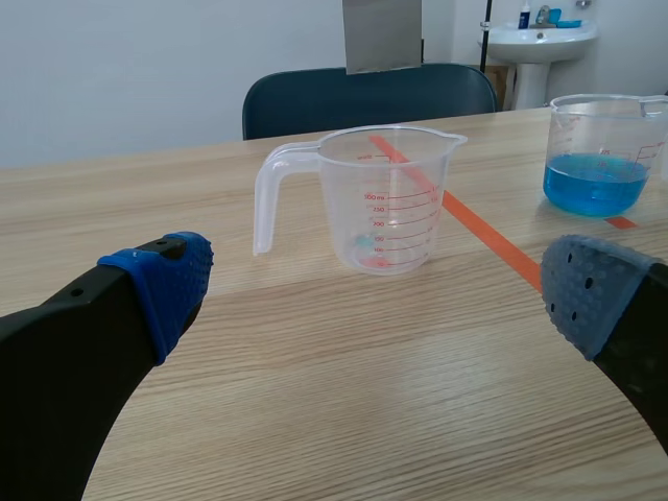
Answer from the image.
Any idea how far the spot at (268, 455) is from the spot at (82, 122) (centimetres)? 96 centimetres.
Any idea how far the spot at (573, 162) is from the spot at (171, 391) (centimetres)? 34 centimetres.
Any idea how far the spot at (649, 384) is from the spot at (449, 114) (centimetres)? 69 centimetres.
